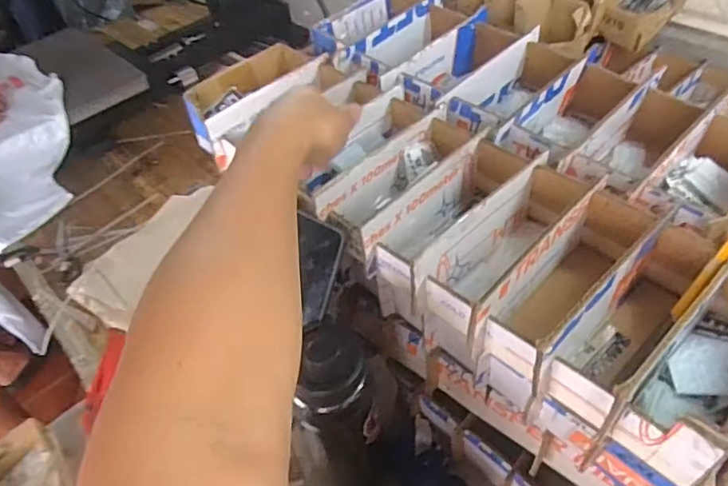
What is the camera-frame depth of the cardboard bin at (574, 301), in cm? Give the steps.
Edge pixels: (674, 211), (505, 398)
Physical size across the view ~ 20.8 cm
Size in the image = sqrt((674 - 505)**2 + (398 - 211)**2) = 252 px
Focal length ~ 570 px
Depth = focal length * physical size / size in the image = 570 * 20.8 / 252 = 47.0 cm
